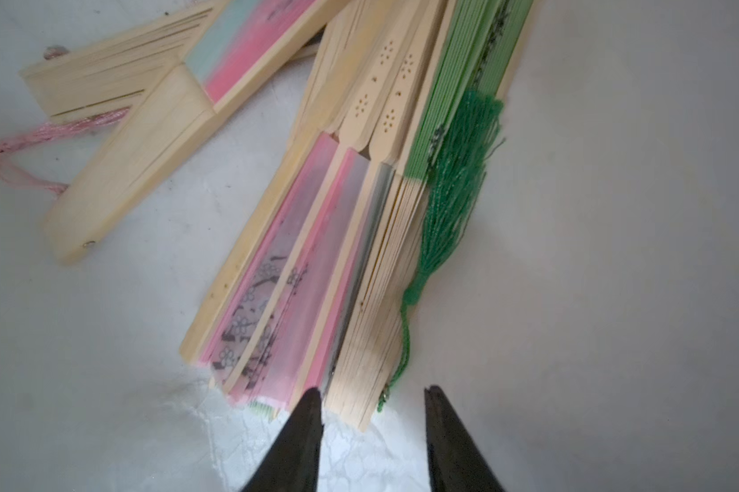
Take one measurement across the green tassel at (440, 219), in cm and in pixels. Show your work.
Actual size ≈ 13.6 cm
Opposite edges: (379, 410), (481, 93)
Size in the image = √((481 - 379)² + (410 - 93)²) = 333 px
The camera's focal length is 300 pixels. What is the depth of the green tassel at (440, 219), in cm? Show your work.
Depth = focal length · actual size / size in the image = 300 · 13.6 / 333 = 12.3 cm
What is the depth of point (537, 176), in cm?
14.8
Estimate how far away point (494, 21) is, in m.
0.113
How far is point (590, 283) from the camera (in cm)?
14.2
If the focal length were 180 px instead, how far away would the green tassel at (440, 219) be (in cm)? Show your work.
Depth = focal length · actual size / size in the image = 180 · 13.6 / 333 = 7.4 cm
